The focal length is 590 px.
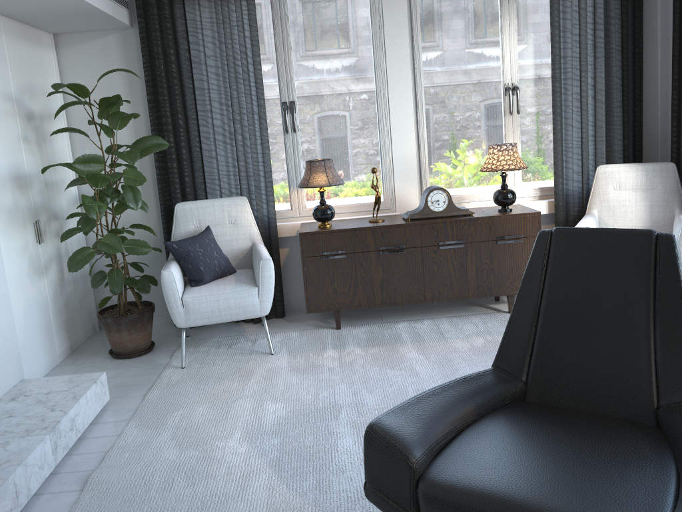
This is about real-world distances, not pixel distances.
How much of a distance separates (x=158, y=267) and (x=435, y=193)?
1.85 m

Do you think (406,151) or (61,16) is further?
(406,151)

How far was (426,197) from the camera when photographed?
3.45m

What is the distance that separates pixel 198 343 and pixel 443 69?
2.27m

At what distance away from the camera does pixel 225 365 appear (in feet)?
10.2

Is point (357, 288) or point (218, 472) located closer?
point (218, 472)

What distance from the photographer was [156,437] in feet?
7.83

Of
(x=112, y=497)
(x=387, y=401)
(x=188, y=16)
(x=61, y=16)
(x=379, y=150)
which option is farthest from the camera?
(x=379, y=150)

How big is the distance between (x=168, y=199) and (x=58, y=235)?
0.66 meters

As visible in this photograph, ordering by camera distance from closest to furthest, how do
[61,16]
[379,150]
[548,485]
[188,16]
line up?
[548,485], [61,16], [188,16], [379,150]

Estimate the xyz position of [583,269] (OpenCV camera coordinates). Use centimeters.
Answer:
(69, 11, 169)

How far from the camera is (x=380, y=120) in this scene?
3.76 m

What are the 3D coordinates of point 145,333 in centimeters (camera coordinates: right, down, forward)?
(-111, 58, 336)

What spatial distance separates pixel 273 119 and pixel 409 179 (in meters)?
0.95

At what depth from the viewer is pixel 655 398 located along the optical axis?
4.99 feet

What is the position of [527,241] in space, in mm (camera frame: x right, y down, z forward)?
(1080, 54, 3423)

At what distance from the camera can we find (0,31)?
301cm

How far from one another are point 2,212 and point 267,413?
5.38ft

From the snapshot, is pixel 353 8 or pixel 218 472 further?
pixel 353 8

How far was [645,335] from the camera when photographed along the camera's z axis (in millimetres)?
1556

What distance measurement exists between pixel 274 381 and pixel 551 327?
1.52m

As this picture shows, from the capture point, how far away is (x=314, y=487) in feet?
6.42

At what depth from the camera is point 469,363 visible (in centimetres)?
286
